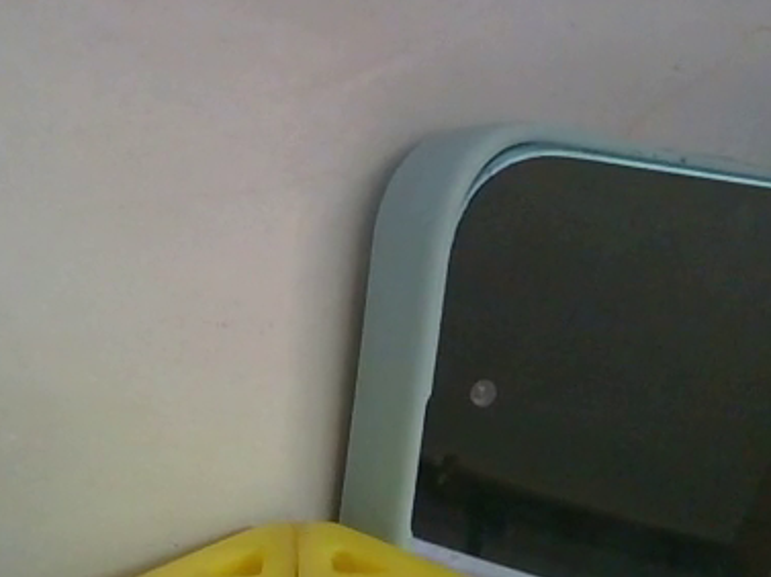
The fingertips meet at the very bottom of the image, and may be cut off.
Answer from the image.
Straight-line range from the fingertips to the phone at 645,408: 4.8 centimetres.
